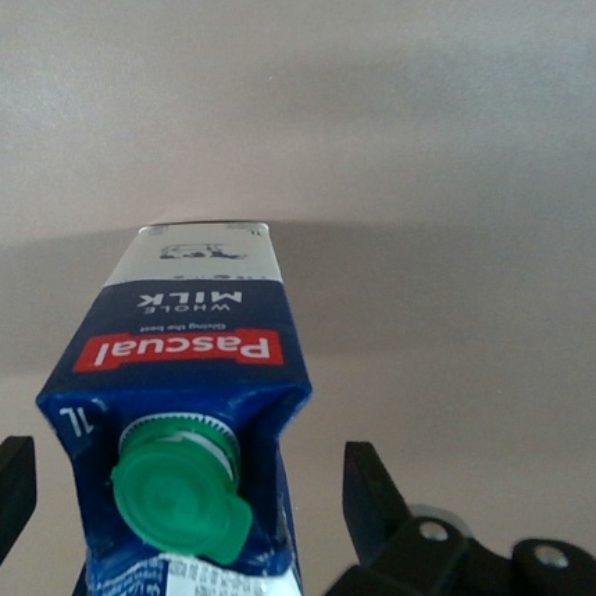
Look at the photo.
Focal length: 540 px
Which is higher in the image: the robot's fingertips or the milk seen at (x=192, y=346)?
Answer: the milk seen at (x=192, y=346)
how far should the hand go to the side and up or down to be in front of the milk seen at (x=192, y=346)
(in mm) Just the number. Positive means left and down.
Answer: [-2, -42]
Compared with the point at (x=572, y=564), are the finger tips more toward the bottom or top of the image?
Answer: top
